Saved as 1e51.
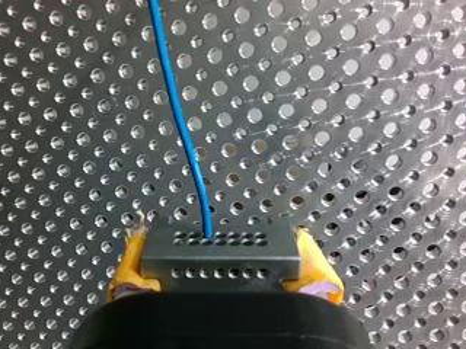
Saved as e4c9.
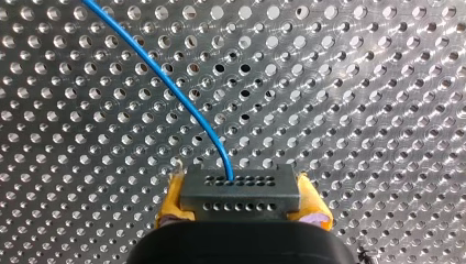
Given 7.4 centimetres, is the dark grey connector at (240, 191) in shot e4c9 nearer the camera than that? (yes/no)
no
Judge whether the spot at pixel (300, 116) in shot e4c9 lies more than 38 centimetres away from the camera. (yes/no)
no
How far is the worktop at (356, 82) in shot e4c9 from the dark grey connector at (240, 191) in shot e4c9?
17.9 centimetres
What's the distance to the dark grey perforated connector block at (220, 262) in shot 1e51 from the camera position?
10.9 centimetres
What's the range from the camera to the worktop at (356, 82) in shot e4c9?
25.3 centimetres
